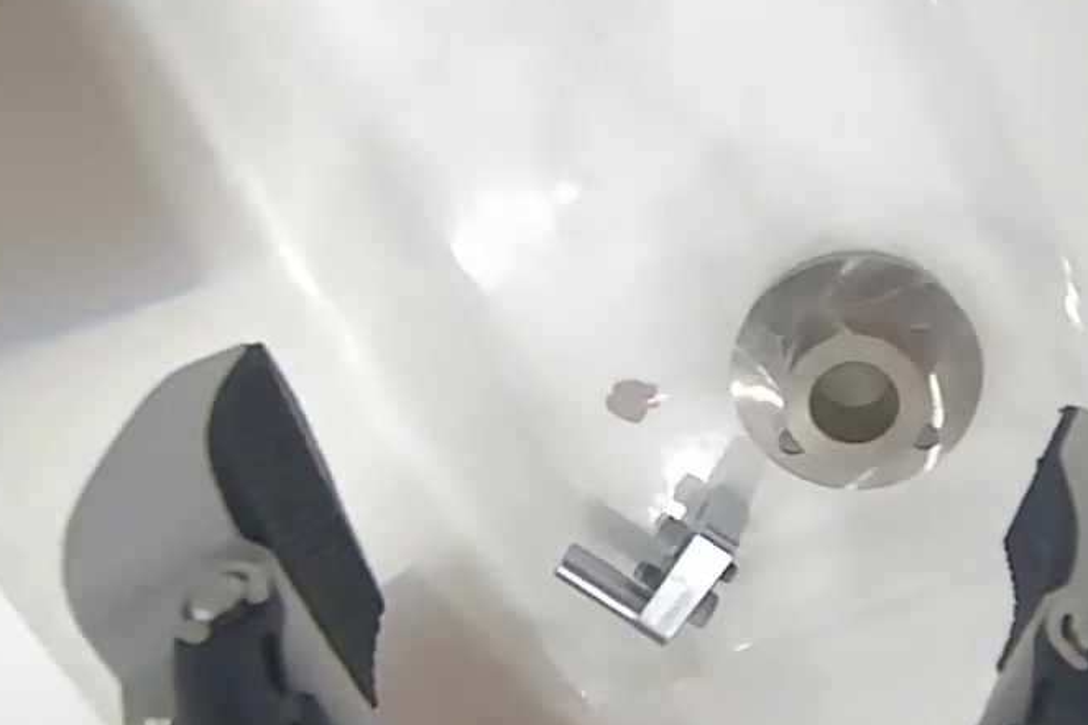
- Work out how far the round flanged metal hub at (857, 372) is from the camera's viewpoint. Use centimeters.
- It's roughly 17.4 cm from the lens.
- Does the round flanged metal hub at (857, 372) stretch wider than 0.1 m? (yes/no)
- No
